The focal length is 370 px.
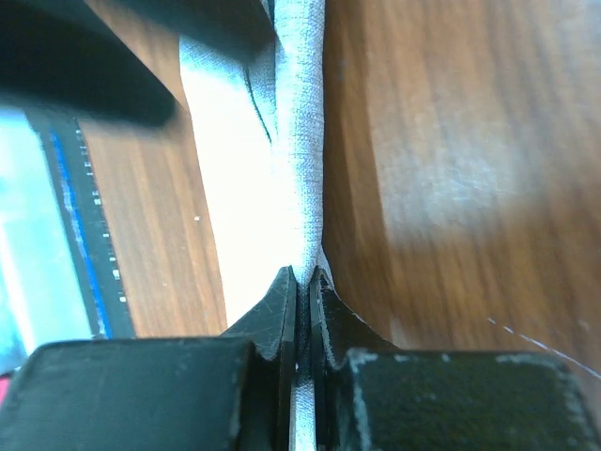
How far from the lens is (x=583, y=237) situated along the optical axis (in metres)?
0.099

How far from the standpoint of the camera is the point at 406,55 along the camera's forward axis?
0.398 ft

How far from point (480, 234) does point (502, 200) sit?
0.042ft

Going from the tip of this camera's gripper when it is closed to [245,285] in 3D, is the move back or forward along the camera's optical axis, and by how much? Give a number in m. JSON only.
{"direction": "forward", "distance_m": 0.045}

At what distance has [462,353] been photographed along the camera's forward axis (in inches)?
1.32

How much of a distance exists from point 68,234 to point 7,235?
34.6 centimetres

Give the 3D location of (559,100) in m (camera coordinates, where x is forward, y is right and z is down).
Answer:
(0.096, 0.066, -0.035)

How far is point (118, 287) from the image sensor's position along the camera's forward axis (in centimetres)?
34.2

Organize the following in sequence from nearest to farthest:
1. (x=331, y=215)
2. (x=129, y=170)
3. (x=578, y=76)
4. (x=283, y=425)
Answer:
(x=283, y=425)
(x=578, y=76)
(x=331, y=215)
(x=129, y=170)

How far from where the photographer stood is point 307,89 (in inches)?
5.16

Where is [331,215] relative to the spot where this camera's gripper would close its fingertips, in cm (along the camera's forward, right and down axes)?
(0.6, 1.1, -2.4)

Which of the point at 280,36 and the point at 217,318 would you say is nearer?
the point at 280,36

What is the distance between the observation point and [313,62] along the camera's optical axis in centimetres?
13.2

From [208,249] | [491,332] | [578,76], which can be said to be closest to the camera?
[578,76]

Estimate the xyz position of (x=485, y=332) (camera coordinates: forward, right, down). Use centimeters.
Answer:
(12.2, 5.9, 3.3)

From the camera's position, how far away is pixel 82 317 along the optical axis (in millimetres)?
432

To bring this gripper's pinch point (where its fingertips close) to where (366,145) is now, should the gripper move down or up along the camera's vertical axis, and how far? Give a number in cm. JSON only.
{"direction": "up", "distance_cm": 5.0}

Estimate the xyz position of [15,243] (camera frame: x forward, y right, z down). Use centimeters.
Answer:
(60.3, -48.4, 2.1)

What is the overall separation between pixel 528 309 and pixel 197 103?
0.168 meters

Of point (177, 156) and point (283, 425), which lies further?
point (177, 156)

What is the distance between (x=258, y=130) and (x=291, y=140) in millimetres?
34

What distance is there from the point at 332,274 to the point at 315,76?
0.264 ft

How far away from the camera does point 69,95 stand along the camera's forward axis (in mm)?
89

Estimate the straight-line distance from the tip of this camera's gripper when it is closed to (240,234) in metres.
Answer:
0.052

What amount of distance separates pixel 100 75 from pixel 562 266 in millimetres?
137

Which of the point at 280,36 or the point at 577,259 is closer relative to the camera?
the point at 577,259

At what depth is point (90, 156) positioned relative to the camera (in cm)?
32.9
